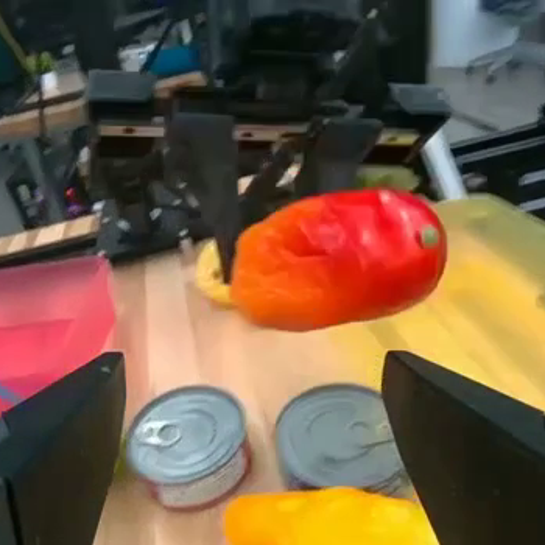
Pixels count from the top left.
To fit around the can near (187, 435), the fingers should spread 0.083 meters.
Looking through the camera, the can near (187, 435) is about 0.347 meters away.
